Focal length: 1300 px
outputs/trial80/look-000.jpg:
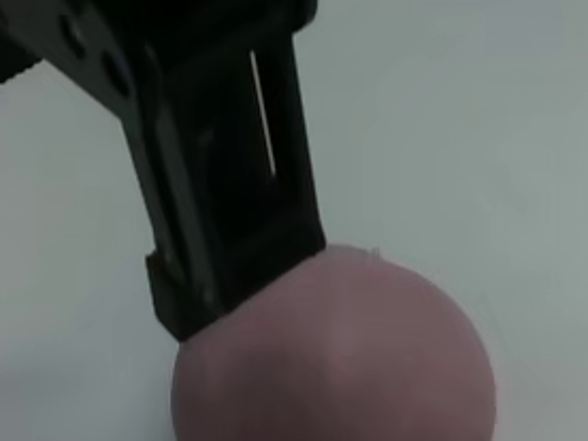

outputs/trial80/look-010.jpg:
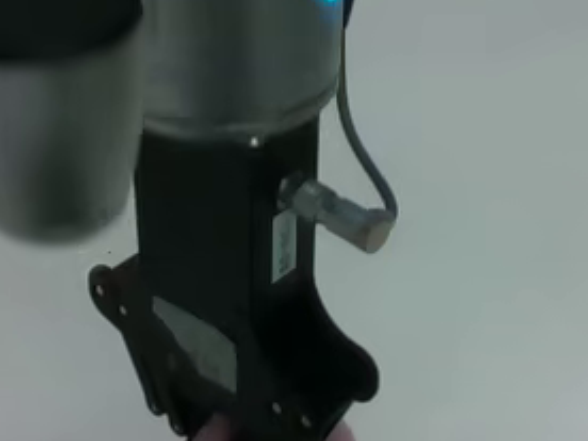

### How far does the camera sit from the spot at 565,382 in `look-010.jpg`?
48.8 centimetres

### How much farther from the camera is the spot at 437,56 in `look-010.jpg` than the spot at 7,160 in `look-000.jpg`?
23.1 centimetres

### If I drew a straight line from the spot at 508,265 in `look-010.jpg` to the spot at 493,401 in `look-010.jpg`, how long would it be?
5.6 centimetres

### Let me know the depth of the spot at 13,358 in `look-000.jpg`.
31.0 centimetres

